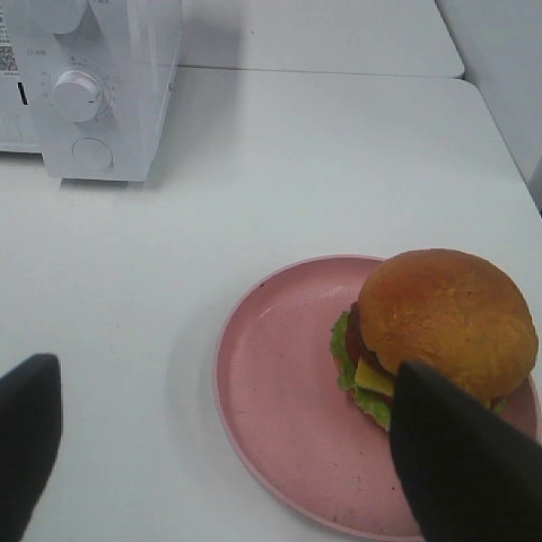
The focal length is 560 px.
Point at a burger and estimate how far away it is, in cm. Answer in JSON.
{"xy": [442, 322], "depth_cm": 30.8}
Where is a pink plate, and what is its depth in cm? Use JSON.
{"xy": [278, 385], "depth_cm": 37.7}
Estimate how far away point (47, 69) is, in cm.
42.6
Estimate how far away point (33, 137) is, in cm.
47.6
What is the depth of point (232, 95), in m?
0.623
